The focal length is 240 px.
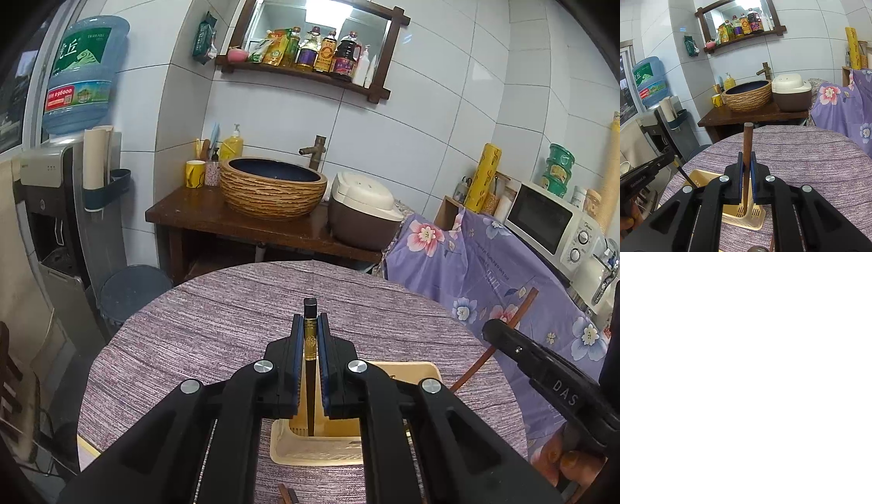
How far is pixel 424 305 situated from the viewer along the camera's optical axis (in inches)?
20.89

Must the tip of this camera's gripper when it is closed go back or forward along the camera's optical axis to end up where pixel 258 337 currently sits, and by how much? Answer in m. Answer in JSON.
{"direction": "forward", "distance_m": 0.229}

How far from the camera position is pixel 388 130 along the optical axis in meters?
0.949

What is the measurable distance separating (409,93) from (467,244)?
0.754 m

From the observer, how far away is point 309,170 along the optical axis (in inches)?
35.36

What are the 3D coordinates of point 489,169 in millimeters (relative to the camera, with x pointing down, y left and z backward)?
(-425, -844, -825)

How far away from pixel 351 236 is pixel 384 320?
315mm

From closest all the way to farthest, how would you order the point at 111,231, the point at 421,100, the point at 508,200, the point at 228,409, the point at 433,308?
the point at 228,409 → the point at 433,308 → the point at 111,231 → the point at 508,200 → the point at 421,100

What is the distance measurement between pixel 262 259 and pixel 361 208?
50.5 cm

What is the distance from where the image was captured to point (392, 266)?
750 mm

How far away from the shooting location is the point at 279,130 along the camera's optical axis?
937 mm

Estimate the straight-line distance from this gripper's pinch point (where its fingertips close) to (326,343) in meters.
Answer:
0.036

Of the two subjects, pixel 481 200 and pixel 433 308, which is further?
pixel 481 200

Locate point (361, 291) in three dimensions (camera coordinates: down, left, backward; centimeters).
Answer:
(7.1, -11.6, -53.1)

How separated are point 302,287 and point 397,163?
880mm

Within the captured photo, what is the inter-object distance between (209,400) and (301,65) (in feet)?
3.442

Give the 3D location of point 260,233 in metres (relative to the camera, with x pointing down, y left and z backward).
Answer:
(-0.079, 0.148, -0.683)

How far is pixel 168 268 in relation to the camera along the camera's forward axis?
0.861 meters

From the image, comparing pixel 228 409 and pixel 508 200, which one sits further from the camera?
pixel 508 200

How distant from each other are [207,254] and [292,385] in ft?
3.180

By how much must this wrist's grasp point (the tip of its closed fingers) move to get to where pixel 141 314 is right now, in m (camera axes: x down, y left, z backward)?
(0.057, 0.283, -0.187)

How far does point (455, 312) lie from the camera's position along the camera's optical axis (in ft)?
2.708

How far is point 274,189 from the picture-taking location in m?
0.655

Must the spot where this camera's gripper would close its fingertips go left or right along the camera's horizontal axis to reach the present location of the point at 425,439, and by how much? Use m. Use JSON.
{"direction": "right", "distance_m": 0.033}

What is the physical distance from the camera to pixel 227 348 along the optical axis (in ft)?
1.066

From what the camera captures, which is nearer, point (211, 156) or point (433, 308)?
point (433, 308)

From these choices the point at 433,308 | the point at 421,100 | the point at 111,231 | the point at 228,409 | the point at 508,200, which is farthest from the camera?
the point at 421,100
